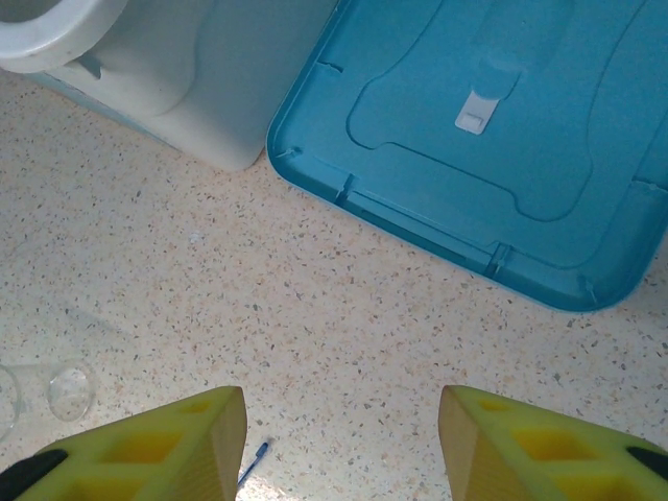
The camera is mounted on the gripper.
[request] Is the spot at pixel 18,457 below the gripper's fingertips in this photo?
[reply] Yes
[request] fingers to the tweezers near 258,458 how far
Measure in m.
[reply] 0.195 m
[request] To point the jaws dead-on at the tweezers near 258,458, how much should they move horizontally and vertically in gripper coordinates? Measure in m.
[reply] Left 0.051 m, down 0.156 m
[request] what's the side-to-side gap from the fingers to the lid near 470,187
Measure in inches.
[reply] Right 3.2 in
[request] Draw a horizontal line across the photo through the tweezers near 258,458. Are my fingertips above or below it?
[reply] Above
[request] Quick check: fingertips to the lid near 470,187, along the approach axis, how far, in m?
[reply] 0.181 m
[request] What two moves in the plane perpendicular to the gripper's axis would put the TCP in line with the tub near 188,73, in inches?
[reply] Left 2.7 in, up 2.5 in
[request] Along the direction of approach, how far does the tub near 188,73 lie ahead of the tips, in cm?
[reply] 13.1 cm
